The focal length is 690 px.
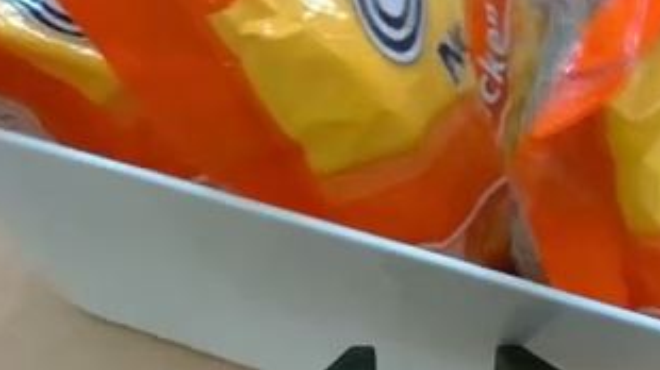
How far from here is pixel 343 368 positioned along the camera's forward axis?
0.307ft

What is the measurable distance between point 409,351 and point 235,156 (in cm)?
4.7

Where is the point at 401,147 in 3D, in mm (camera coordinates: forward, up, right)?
(107, 6, 11)

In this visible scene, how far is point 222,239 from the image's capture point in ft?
0.348

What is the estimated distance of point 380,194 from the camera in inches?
4.37

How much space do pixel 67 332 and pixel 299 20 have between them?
119mm

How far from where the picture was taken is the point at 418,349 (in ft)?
0.392

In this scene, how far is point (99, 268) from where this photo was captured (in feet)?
0.459

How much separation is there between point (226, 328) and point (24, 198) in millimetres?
48

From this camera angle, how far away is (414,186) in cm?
11.2

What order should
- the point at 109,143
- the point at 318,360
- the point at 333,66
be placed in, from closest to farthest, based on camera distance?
the point at 333,66
the point at 109,143
the point at 318,360

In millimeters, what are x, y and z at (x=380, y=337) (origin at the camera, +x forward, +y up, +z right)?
(119, -27, 9)

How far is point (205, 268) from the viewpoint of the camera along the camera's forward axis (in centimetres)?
12.0

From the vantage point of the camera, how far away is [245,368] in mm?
170

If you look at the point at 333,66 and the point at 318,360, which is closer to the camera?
the point at 333,66

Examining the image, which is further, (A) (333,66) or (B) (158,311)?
(B) (158,311)

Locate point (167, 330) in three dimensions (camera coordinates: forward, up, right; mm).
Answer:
(164, -35, -39)

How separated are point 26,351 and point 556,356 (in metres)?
0.131

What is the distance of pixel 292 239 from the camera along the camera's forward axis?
0.319 feet

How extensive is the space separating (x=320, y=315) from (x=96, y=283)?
5.6 centimetres

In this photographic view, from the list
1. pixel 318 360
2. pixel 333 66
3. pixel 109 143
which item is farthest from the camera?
pixel 318 360

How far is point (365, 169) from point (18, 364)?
11.3 cm

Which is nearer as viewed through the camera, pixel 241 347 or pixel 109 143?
pixel 109 143
